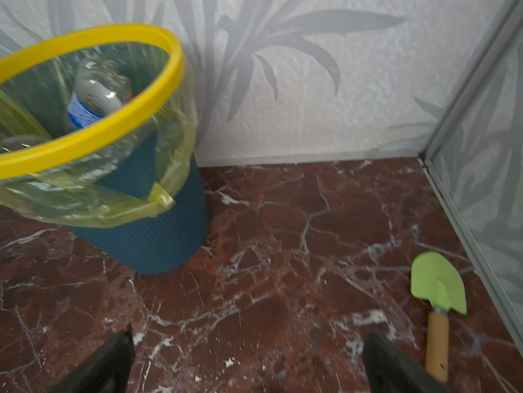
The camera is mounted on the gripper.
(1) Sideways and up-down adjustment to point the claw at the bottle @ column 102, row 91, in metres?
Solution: Left by 0.176 m, up by 0.077 m
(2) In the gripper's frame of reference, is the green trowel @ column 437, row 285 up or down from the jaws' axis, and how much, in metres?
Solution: Down by 0.179 m
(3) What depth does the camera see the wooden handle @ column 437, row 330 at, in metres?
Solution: 0.326 m
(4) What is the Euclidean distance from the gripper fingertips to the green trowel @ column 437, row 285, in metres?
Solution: 0.414 m
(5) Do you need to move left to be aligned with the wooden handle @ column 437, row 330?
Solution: Nope
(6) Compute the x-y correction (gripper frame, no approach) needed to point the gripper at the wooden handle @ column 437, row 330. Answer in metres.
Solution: Right by 0.272 m, down by 0.201 m
